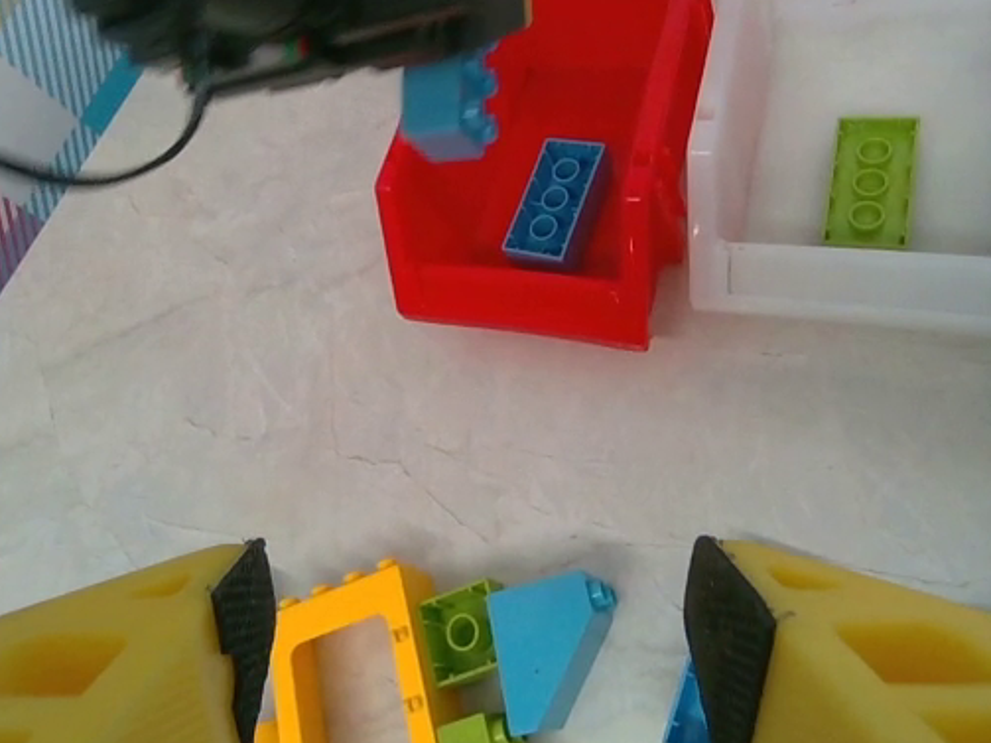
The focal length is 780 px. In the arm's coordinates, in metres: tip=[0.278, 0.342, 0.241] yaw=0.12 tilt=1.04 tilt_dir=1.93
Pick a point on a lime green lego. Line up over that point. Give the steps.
Lime green lego: pixel (875, 158)
Where the gripper would land: (716, 693)
Offset right in the picture ≈ 0.100 m
Offset up in the picture ≈ 0.194 m
Picture right, in the arm's axes = (cos(yaw), sin(yaw)) = (cos(0.12), sin(0.12)) = (0.993, 0.120)
Picture up, in the arm's axes = (-sin(yaw), cos(yaw)) = (-0.120, 0.993)
Move = offset right * picture right + offset up * picture up = 0.100 * (0.993, 0.120) + 0.194 * (-0.120, 0.993) = (0.076, 0.205) m
Target = tip + move = (0.278, 0.342) + (0.076, 0.205) = (0.354, 0.547) m
Length of the move = sqrt(0.076^2 + 0.205^2) = 0.219 m
Already lined up (within 0.02 m)? 0.219 >= 0.02, so no
